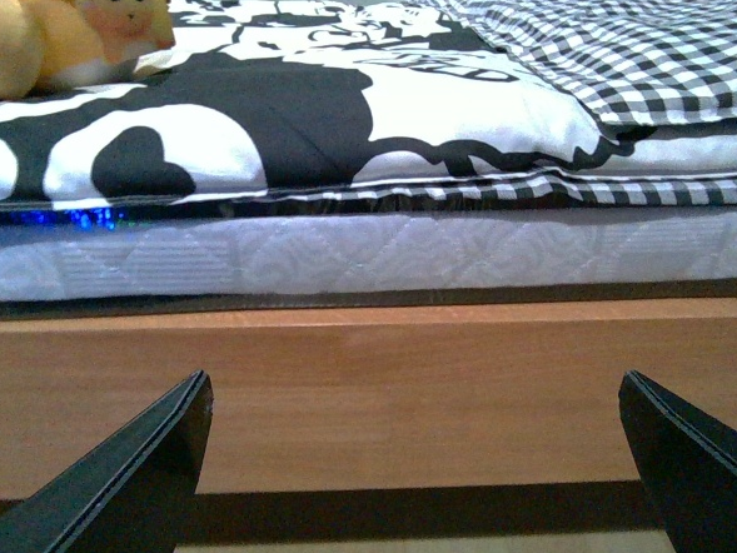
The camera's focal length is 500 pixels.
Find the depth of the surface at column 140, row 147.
I'd say 27.0 cm.
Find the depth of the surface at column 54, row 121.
I'd say 28.4 cm.
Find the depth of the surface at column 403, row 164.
I'd say 27.9 cm.
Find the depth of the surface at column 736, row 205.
I'd say 30.1 cm.
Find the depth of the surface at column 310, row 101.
I'd say 29.8 cm.
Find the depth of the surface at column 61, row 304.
I'd say 29.6 cm.
